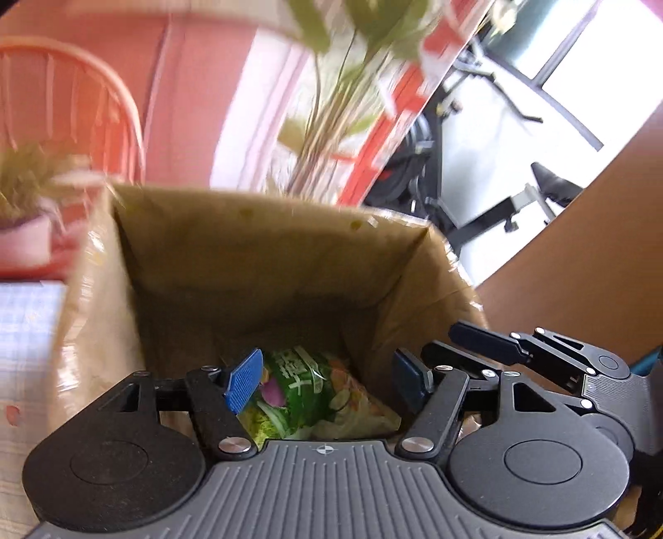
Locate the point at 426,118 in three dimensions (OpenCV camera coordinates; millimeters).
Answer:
(404, -655, 1087)

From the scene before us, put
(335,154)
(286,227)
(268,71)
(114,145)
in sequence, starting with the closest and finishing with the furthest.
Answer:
(286,227) → (114,145) → (268,71) → (335,154)

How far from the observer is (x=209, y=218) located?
202 millimetres

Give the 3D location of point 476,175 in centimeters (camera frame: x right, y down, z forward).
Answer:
(65.2, -45.6, 118.3)

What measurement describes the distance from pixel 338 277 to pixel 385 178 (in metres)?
1.14

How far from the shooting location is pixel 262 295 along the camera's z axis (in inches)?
10.92

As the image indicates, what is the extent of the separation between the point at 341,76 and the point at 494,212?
71.3 cm

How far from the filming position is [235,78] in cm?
30.6

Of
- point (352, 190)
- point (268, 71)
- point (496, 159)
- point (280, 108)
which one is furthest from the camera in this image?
point (496, 159)

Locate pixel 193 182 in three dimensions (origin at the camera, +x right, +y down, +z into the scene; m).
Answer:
(-0.195, -0.144, 0.410)

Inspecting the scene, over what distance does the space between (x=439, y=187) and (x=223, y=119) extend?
0.92m

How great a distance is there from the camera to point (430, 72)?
0.45 meters

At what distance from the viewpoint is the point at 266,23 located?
10.16 inches

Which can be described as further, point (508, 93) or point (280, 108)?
point (508, 93)

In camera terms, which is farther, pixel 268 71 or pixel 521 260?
pixel 521 260

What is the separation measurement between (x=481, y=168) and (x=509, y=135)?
20.1 cm

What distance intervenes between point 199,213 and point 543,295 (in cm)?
57.3

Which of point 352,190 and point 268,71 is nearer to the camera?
point 268,71

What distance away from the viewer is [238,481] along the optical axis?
0.05m

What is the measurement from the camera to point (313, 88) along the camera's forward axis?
1.247 feet

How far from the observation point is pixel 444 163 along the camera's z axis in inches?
52.09

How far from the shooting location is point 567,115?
832 millimetres

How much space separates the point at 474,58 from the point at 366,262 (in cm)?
121.5
